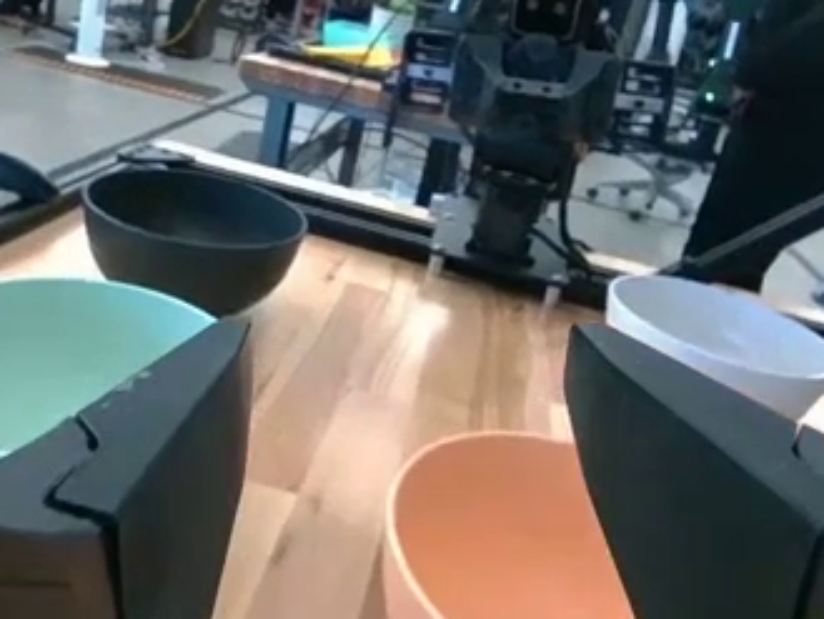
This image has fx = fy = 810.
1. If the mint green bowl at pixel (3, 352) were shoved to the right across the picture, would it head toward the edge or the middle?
The middle.
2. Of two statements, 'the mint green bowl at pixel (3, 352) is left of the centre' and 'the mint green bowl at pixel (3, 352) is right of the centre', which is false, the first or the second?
The second.
